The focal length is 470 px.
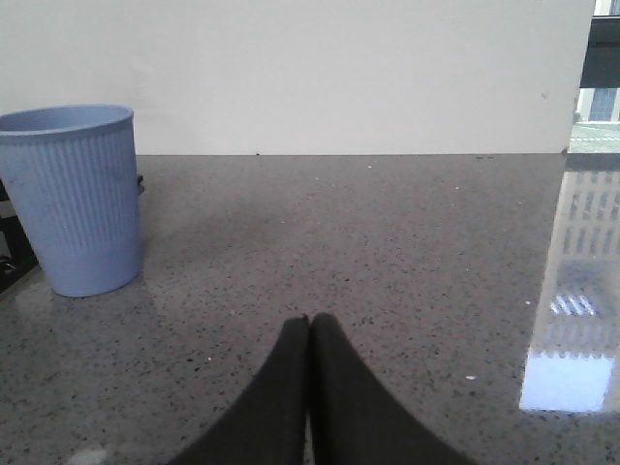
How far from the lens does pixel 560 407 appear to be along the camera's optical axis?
8.13 inches

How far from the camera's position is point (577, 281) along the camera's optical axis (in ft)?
0.983

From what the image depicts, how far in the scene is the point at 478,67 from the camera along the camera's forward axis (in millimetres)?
519

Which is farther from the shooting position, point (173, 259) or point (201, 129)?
point (201, 129)

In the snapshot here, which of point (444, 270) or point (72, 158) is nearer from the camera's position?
point (72, 158)

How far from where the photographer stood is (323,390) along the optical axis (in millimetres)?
83

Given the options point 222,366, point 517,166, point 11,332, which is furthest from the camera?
point 517,166

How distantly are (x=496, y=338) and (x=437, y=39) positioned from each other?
0.369m

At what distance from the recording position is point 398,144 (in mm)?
563

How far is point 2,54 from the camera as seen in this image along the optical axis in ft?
1.883

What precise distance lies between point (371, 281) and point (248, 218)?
0.475 feet

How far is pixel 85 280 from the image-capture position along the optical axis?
0.292 meters

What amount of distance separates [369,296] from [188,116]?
38.2 centimetres

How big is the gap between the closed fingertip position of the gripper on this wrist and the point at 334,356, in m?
0.027

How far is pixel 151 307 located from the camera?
28.5 centimetres

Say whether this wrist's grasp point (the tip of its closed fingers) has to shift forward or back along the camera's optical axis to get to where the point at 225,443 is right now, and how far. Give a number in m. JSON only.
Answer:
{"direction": "back", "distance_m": 0.052}

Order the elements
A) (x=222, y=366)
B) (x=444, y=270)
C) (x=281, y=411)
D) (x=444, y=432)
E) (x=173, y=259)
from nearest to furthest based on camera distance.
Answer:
(x=281, y=411), (x=444, y=432), (x=222, y=366), (x=444, y=270), (x=173, y=259)

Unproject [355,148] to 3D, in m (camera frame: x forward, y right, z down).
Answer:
(0.571, 0.050, -0.089)

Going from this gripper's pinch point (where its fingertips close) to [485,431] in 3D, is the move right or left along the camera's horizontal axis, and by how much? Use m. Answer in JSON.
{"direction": "right", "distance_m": 0.070}

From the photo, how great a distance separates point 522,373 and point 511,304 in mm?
59

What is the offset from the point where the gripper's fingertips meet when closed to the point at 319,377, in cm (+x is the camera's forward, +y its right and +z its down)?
(-2.9, 0.0, -0.3)

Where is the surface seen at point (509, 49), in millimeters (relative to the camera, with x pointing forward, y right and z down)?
(509, 208, -184)

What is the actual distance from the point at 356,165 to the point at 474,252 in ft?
0.720

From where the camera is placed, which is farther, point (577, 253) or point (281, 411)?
point (577, 253)

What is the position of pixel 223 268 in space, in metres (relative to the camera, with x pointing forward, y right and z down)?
(0.327, -0.062, 0.032)

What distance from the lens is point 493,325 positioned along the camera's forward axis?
0.261 meters

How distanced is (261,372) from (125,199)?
0.231 metres
